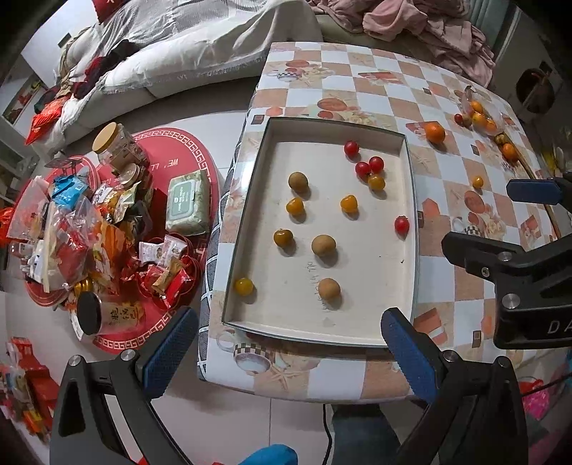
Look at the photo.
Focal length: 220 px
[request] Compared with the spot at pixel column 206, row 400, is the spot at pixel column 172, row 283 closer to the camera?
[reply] Yes.
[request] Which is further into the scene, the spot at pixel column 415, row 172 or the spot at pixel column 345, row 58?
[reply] The spot at pixel column 345, row 58.
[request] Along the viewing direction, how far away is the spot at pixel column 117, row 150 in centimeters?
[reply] 45.1 cm.
